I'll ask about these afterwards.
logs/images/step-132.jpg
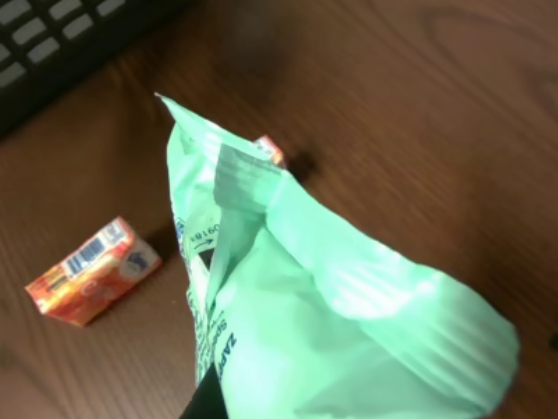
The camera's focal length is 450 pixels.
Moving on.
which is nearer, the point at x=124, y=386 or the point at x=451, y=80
point at x=124, y=386
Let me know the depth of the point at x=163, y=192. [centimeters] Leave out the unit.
37
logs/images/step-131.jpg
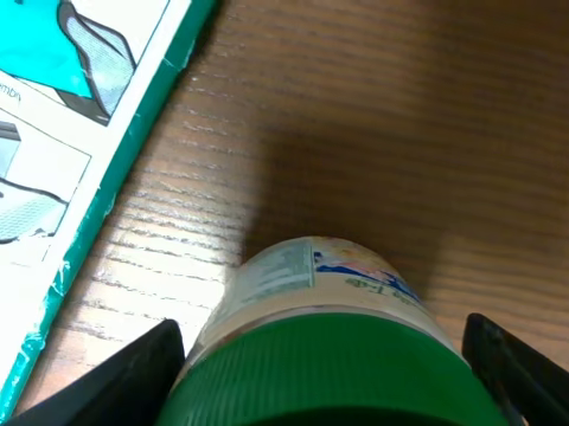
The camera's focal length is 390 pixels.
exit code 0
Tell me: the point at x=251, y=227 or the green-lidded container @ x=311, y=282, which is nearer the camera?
green-lidded container @ x=311, y=282
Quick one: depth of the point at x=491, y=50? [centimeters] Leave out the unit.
12
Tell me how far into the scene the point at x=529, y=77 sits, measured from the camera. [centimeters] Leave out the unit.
12
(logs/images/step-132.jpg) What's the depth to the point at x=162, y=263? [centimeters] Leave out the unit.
34
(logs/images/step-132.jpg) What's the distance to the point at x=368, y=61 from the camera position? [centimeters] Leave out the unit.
40
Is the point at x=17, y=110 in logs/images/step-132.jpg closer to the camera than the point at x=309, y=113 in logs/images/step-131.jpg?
No
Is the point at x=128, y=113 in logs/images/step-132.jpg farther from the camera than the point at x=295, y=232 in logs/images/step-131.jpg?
Yes
